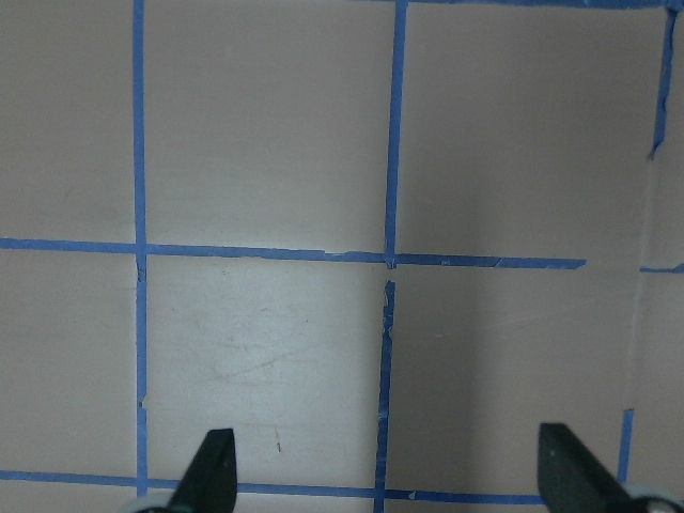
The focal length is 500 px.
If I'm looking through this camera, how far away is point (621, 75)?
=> That's 17.9 inches.
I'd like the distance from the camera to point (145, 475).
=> Looks like 19.8 inches.
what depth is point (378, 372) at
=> Approximately 19.2 inches.
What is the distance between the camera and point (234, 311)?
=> Close to 19.0 inches.
